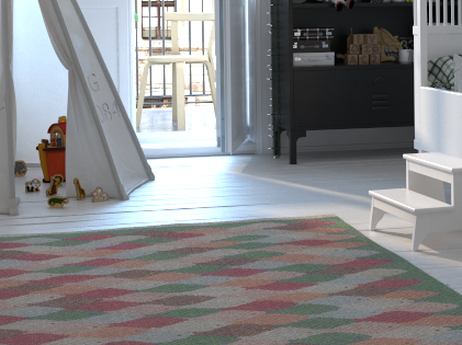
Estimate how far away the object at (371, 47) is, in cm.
496.5
